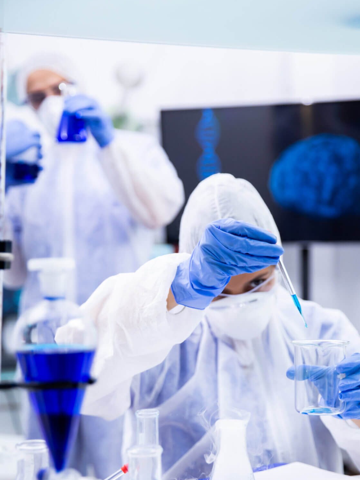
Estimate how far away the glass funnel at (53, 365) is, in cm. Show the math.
Edges: (56, 257), (56, 471)
Real size ≈ 22.8 cm
Apparent size = 471 - 257 = 214 px
Focal length ≈ 650 px
Distance = focal length * real size / apparent size = 650 * 22.8 / 214 = 69.3 cm
